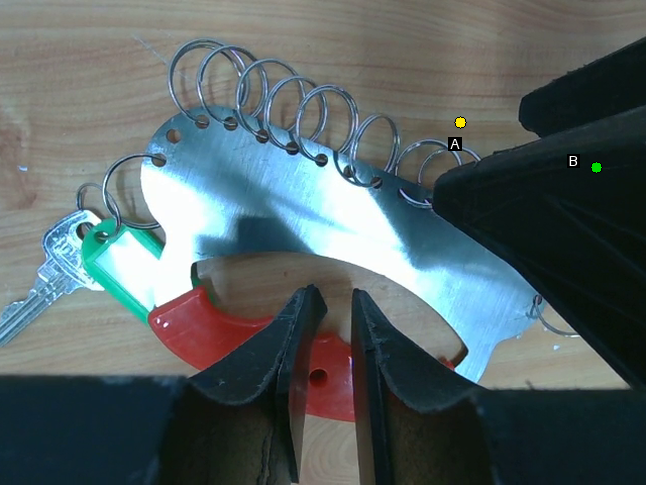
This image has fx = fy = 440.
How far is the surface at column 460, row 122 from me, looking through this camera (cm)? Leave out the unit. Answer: 15.1
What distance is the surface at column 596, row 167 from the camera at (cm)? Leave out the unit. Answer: 7.9
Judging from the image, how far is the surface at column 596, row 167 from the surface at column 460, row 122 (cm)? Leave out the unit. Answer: 7.7
